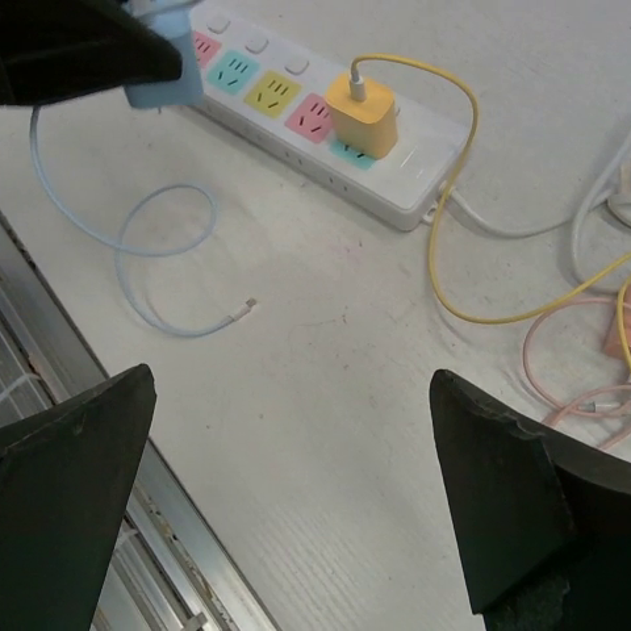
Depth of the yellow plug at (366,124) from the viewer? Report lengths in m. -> Roughly 0.316 m.
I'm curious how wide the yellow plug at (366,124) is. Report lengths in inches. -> Roughly 2.0 in.
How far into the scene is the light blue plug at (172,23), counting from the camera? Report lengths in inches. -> Roughly 9.7 in.
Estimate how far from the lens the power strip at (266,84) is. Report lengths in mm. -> Roughly 390 mm.
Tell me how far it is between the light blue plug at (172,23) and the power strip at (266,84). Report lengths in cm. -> Roughly 15.1 cm.
